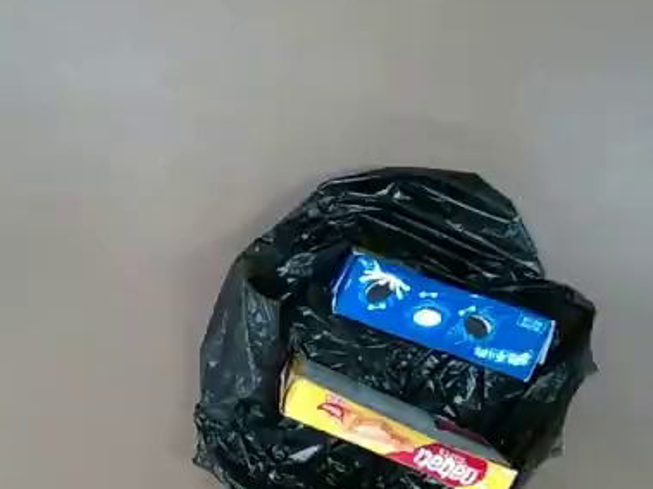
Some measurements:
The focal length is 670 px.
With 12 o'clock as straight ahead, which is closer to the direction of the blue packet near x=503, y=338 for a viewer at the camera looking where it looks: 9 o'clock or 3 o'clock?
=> 3 o'clock
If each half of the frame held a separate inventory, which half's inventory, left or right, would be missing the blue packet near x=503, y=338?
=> left
